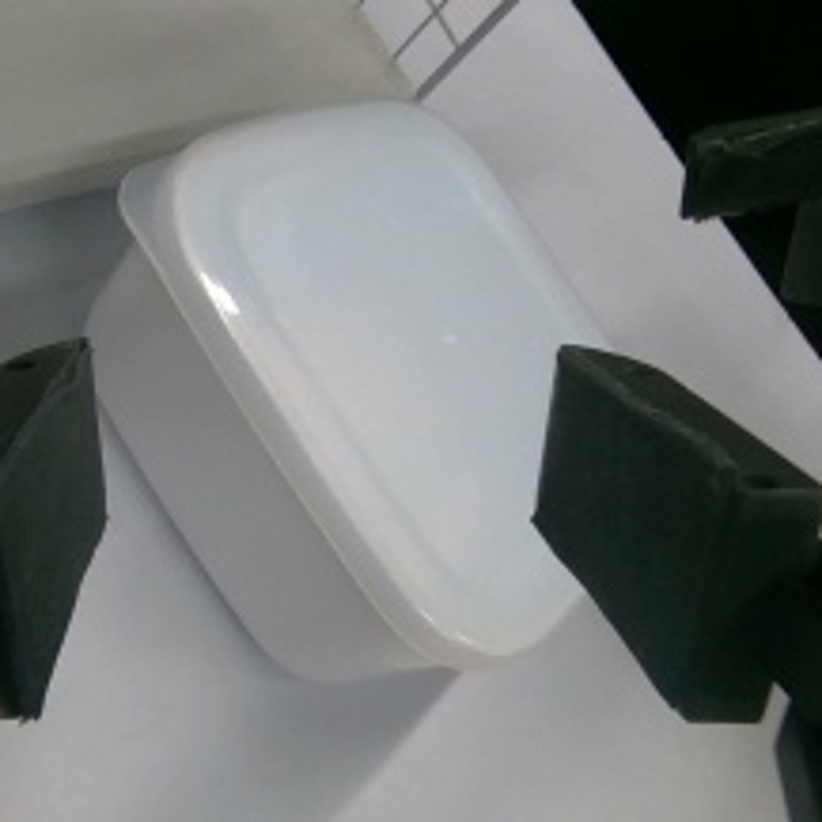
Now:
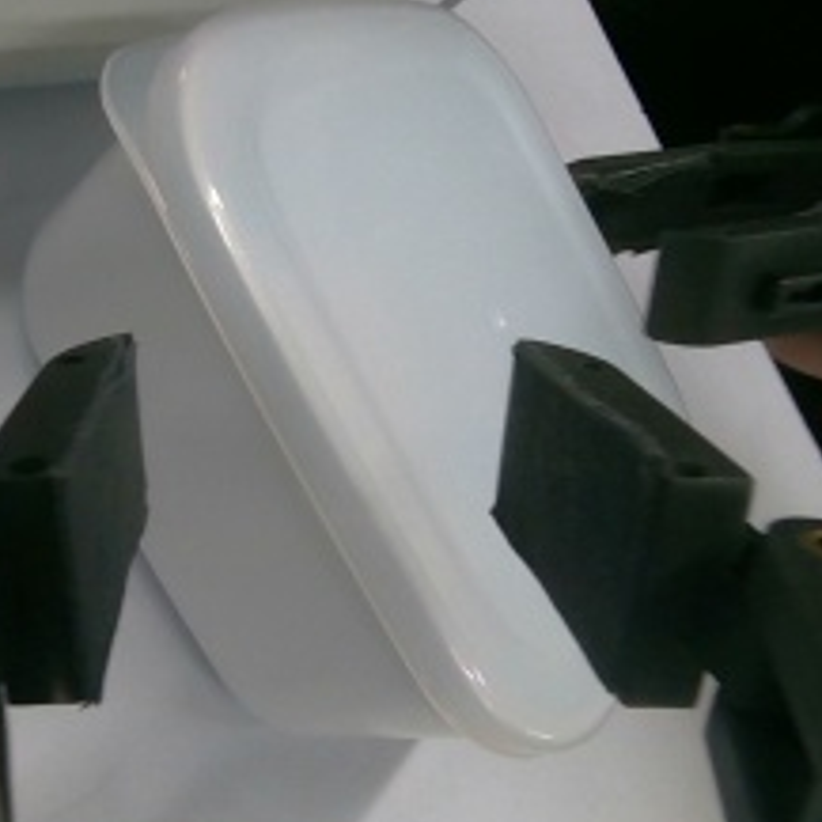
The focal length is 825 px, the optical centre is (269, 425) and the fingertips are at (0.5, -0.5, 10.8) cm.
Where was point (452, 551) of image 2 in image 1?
[409, 524]
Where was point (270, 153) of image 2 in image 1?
[248, 228]
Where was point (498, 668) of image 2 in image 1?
[448, 600]
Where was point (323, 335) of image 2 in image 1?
[292, 357]
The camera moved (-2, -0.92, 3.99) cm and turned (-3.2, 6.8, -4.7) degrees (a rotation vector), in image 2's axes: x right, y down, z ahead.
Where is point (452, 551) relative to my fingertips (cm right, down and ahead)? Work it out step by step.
Match in image 1: (409, 524)
Lens distortion: small
Corrected for the turn = (409, 524) rotated by (3.2, -6.8, 4.7) degrees = (303, 484)
Shift in x = 303 - 452 = -149 px
Pixels from centre = 303 - 269 = 34 px
Depth = (focal length · move right - pixels from centre · move ahead) / shift = (825 · (-2) - 34 · 3.99) / (-149) = (-1650 - 135.66) / (-149) = -1785.66 / (-149) = 12.0 cm
Right of the camera = (x - centre x) · depth / focal length = (452 - 269) · 12.0 / 825 = 2.7 cm
Down from the camera = (y - centre y) · depth / focal length = (551 - 425) · 12.0 / 825 = 1.8 cm
From the fingertips = (right, down, depth) - fingertips = (2.7, 1.8, 12.0) - (0.5, -0.5, 10.8) = (2.2, 2.3, 1.2) cm
Between the fingers? no
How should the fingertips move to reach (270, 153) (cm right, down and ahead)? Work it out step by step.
Match in image 1: (248, 228)
Lens distortion: small
Corrected for the turn = (248, 228) rotated by (3.2, -6.8, 4.7) degrees = (167, 171)
Shift in x = 167 - 270 = -103 px
Pixels from centre = 167 - 269 = -102 px
Depth = (focal length · move right - pixels from centre · move ahead) / shift = (825 · (-2) - (-102) · 3.99) / (-103) = (-1650 - (-406.98)) / (-103) = -1243.02 / (-103) = 12.1 cm
Right of the camera = (x - centre x) · depth / focal length = (270 - 269) · 12.1 / 825 = 0.0 cm
Down from the camera = (y - centre y) · depth / focal length = (153 - 425) · 12.1 / 825 = -4.0 cm
From the fingertips = (right, down, depth) - fingertips = (0.0, -4.0, 12.1) - (0.5, -0.5, 10.8) = (-0.5, -3.5, 1.3) cm
Between the fingers? no
